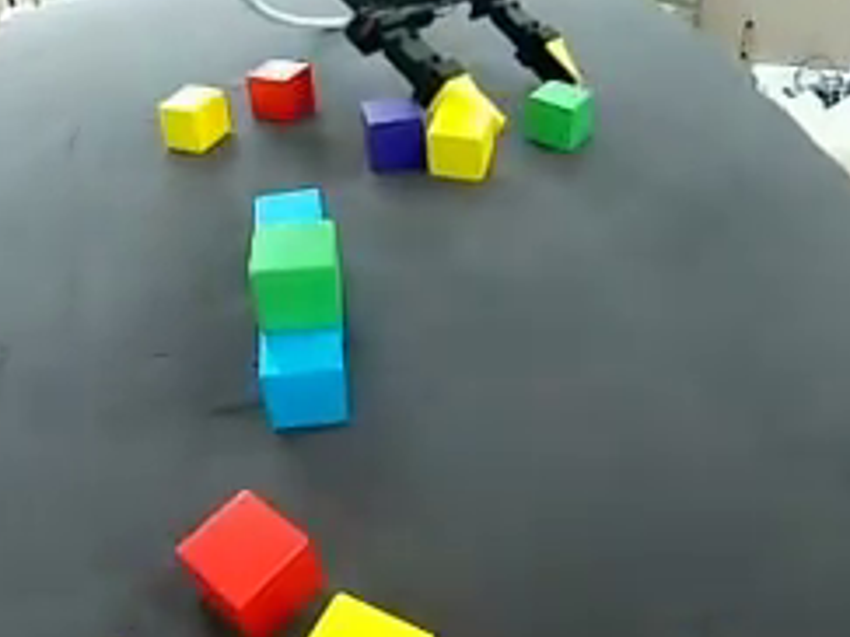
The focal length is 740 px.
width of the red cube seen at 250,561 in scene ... 4.2cm
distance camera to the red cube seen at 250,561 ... 21.5cm
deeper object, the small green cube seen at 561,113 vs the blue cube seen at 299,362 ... the small green cube
